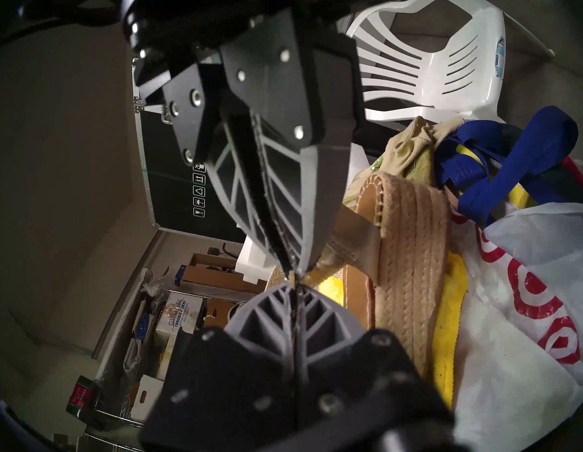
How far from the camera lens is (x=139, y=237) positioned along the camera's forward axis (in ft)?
9.602

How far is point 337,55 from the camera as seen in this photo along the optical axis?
0.219ft

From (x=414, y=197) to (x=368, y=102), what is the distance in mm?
962

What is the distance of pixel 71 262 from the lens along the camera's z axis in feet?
7.506

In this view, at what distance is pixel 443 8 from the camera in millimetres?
1304

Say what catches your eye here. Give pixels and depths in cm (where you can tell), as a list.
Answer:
- thin strap (322, 271)
- shoe (410, 254): 14.0 cm

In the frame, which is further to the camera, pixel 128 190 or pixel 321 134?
pixel 128 190

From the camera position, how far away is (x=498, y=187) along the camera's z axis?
14.3cm

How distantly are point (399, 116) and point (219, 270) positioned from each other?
2666 mm

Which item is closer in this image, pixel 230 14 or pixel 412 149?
pixel 230 14

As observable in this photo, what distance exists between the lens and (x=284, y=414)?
0.142ft

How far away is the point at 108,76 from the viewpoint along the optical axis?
7.480ft

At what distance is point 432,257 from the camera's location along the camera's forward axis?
0.466 feet

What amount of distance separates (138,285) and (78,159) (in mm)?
1541

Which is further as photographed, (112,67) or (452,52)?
(112,67)

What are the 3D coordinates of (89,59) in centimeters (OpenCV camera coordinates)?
(-213.0, -173.9, 193.8)

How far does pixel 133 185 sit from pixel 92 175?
749 mm

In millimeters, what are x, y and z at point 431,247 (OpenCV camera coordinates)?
(88, 13, 143)
